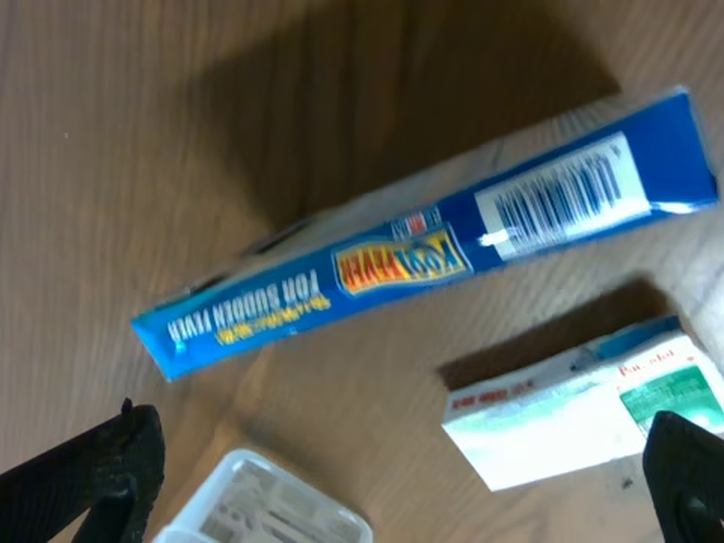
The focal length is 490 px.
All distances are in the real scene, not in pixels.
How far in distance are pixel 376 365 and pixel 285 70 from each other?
6.14 inches

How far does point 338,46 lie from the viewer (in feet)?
0.678

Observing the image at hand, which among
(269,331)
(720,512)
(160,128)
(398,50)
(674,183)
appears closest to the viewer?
(720,512)

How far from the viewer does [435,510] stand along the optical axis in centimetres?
30.4

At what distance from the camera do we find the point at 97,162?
0.274 meters

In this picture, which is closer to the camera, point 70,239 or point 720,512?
point 720,512

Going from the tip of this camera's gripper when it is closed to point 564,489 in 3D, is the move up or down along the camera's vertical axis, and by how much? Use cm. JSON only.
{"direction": "down", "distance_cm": 8.8}

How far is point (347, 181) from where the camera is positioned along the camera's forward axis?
0.231 meters

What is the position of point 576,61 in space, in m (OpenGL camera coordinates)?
(0.082, 0.080, -0.179)

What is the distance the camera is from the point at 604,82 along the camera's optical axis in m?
0.179

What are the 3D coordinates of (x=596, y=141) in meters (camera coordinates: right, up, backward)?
(0.050, 0.028, -0.099)

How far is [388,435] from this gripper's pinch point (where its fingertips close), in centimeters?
20.5

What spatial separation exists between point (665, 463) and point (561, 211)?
0.054 m

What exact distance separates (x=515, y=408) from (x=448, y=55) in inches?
6.13

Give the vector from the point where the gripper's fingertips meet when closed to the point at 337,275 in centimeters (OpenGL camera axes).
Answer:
(-1.4, 3.3, -3.5)

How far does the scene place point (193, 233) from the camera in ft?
0.895

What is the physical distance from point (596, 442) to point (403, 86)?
0.179 metres

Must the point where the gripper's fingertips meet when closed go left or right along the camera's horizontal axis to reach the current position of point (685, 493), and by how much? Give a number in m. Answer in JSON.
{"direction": "right", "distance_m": 0.047}

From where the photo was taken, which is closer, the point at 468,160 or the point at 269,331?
the point at 269,331

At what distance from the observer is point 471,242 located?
115 millimetres

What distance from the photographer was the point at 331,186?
0.234 metres

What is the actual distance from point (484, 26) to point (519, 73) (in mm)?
22

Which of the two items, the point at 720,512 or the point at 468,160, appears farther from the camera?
the point at 468,160

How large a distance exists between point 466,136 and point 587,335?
0.358 feet

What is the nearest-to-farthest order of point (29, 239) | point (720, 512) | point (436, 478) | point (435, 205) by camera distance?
1. point (720, 512)
2. point (435, 205)
3. point (436, 478)
4. point (29, 239)

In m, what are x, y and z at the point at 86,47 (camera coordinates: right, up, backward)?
(-0.133, 0.109, -0.247)

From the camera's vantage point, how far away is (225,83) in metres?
0.231
